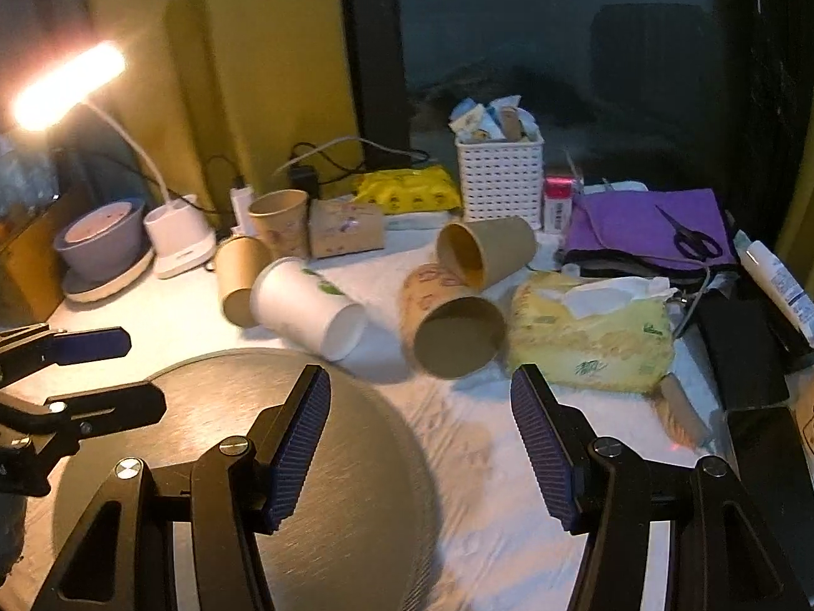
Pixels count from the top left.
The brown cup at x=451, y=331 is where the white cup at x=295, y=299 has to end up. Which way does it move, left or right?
right
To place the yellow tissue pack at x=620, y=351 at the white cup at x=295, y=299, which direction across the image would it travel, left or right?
left
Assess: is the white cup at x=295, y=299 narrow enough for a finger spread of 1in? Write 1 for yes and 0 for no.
0
